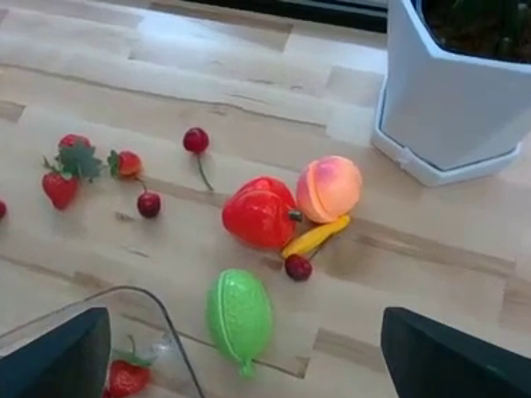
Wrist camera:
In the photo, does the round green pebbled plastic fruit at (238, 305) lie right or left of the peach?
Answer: Left.
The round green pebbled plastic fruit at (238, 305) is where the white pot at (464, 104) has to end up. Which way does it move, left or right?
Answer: Left.
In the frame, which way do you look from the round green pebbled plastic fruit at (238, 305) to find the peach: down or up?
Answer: Up.
